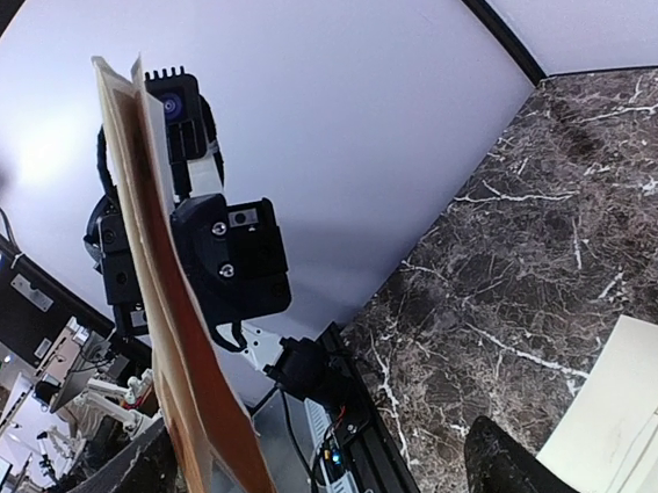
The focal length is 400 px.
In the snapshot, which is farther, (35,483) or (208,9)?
(35,483)

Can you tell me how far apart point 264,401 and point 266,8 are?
0.809 metres

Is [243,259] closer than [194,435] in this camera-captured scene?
No

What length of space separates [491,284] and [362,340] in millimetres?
270

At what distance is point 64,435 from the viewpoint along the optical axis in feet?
9.361

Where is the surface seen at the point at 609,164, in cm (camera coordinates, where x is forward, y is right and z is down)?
(45.5, 39.4, -11.3)

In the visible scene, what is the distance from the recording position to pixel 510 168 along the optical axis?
2.143 feet

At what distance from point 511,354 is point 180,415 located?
43.8 cm

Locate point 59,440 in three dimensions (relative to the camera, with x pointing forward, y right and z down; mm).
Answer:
(2788, -2470, 1804)

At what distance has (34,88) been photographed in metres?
0.568

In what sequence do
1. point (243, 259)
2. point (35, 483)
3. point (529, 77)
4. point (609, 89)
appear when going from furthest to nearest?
point (35, 483), point (529, 77), point (609, 89), point (243, 259)

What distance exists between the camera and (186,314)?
0.078 meters

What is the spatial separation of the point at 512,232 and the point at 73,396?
117.1 cm

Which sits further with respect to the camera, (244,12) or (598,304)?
(244,12)

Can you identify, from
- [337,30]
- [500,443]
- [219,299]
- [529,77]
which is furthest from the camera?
[529,77]

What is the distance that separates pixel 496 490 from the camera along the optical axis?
7.5cm

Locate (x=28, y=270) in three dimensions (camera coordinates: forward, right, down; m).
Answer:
(0.639, -0.601, 0.052)

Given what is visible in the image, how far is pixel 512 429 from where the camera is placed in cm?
36.1

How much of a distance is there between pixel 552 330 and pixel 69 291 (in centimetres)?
83.1

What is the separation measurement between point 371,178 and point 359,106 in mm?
142

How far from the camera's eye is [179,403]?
77 mm

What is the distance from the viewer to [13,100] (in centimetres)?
56.2

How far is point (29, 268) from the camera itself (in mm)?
639
